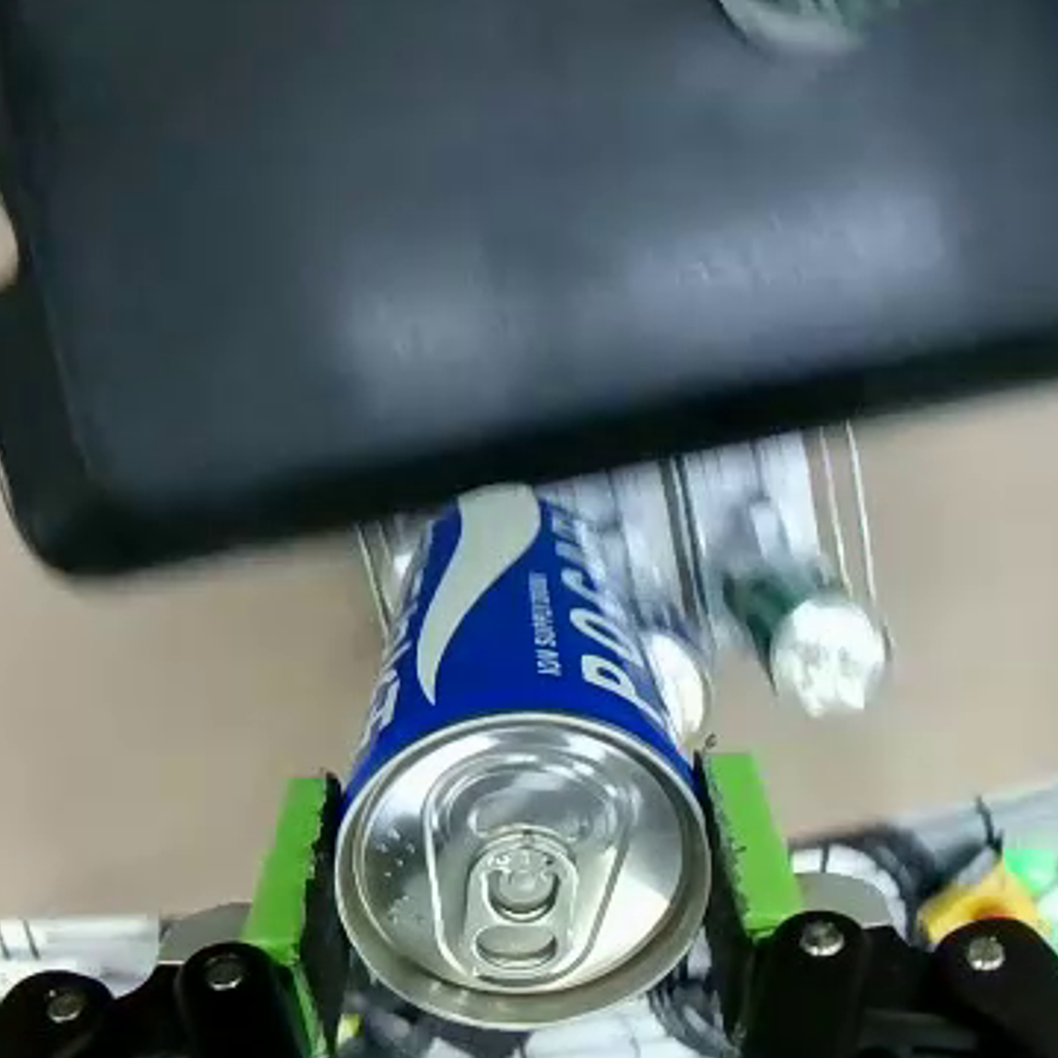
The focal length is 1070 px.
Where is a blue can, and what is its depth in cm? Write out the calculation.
Location: (521, 844)
Opposite edges: (360, 756), (686, 756)
Size in the image = 686 - 360 = 326 px
Physical size ~ 4.2 cm
Depth = focal length * physical size / size in the image = 1070 * 4.2 / 326 = 13.8 cm
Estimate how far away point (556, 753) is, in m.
0.131
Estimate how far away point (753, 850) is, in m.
0.122
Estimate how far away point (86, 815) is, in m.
0.606
